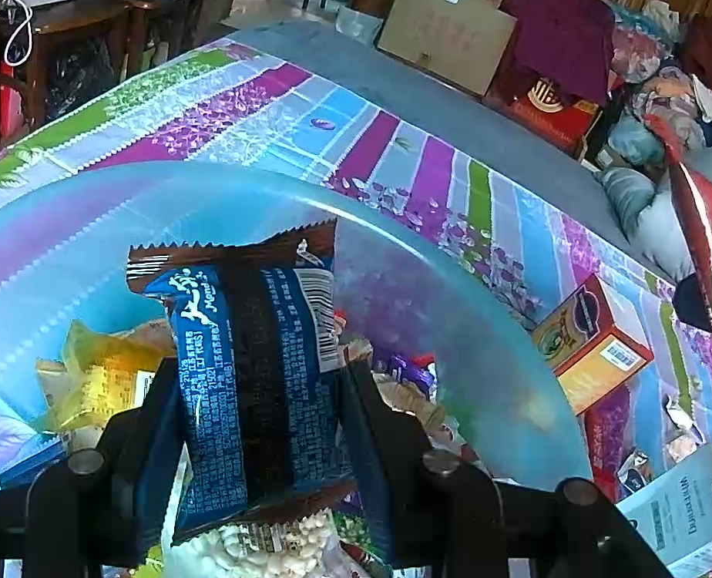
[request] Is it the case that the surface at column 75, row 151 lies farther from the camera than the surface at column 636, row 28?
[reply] no
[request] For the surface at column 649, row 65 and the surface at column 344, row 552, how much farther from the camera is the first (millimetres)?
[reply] about 1182 mm
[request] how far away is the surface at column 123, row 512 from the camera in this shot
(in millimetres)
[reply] about 64 mm
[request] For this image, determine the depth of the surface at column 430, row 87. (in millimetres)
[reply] about 1120 mm
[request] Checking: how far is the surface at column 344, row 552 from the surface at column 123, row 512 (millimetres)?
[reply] about 175 mm
